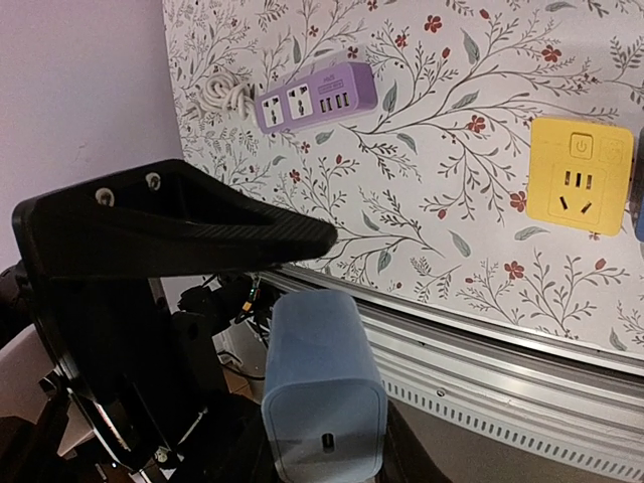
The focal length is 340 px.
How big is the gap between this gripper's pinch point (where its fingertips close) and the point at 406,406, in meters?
0.402

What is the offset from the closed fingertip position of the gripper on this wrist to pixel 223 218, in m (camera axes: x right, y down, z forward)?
(-0.032, -0.059, 0.010)

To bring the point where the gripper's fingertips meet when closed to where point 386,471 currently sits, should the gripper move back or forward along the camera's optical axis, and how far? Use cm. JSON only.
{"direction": "back", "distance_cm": 1.8}

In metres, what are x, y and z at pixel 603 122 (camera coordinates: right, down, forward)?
(0.203, -0.085, 0.182)

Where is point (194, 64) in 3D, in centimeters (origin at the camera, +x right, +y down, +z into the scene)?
(-22.9, -31.0, 52.8)

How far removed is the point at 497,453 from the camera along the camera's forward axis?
34.2 cm

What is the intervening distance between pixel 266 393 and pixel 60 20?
2.599 ft

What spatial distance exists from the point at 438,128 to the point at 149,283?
10.24 inches

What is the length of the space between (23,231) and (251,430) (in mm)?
83

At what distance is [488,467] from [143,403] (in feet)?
1.489

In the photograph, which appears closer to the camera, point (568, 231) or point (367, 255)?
point (568, 231)

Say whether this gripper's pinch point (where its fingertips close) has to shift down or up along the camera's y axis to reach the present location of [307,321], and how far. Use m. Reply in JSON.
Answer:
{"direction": "up", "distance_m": 0.031}

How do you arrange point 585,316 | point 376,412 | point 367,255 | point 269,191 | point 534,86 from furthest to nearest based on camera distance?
point 269,191, point 367,255, point 585,316, point 534,86, point 376,412

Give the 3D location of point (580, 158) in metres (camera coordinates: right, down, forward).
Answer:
(0.134, -0.042, 0.141)

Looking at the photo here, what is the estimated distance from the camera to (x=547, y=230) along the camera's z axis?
0.242m

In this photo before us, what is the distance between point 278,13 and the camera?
1.178 feet

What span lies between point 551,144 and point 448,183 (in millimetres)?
145

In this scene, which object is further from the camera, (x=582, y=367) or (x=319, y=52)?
(x=319, y=52)

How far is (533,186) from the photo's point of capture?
0.168 m

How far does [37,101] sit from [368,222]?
25.48 inches

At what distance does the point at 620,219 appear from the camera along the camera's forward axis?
13.5 cm

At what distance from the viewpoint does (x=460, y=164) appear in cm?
28.0

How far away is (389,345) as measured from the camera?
1.378ft

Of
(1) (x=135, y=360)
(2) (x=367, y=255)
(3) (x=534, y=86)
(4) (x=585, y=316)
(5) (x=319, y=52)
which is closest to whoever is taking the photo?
(1) (x=135, y=360)

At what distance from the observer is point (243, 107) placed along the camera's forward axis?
46.4 centimetres

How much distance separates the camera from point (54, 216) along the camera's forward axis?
6.9 cm

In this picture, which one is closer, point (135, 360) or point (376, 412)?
point (376, 412)
